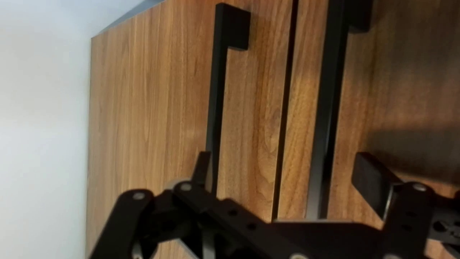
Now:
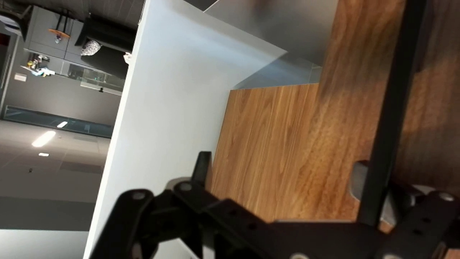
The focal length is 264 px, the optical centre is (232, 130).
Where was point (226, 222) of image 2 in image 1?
on the gripper
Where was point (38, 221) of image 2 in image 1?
out of view
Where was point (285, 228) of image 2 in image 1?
on the gripper
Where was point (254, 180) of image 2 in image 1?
[124, 156]
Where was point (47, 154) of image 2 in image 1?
out of view
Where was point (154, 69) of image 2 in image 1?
out of view
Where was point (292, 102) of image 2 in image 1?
[147, 36]
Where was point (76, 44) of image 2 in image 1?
out of view
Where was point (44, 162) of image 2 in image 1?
out of view
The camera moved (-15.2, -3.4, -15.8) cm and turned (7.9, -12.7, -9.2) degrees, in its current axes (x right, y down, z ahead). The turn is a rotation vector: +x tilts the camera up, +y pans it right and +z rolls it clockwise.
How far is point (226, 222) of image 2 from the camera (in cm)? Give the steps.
Same point in image 1: it moves with the camera, so can't triangulate
Depth ≈ 8.5 cm
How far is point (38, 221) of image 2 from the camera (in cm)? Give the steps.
Same point in image 1: out of view, so can't triangulate
Depth ≈ 241.7 cm
